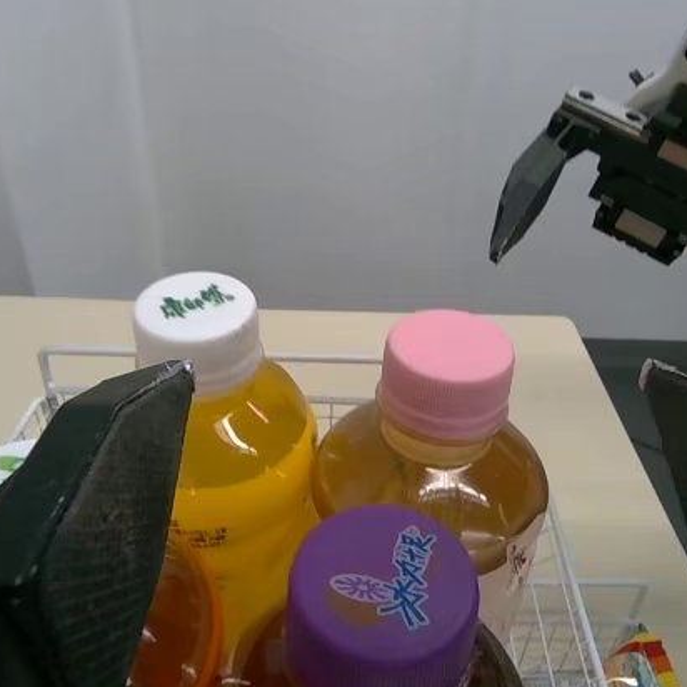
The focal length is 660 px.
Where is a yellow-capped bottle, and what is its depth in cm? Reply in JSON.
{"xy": [240, 507], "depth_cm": 16.7}
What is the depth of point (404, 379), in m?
0.151
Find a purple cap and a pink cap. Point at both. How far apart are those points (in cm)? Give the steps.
Purple cap: at (382, 584), depth ~ 10.1 cm
Pink cap: at (449, 359), depth ~ 15.2 cm
Gap across the image ~ 3.6 cm
Depth gap = 15.2 - 10.1 = 5.1 cm
Straight-line distance = sqrt(gap across the image**2 + depth gap**2) = sqrt(3.6**2 + 5.1**2) = 6.2 cm
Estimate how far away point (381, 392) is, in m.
0.165
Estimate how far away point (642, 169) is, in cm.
22.4
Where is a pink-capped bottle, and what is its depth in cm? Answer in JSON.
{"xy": [434, 449], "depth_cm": 15.7}
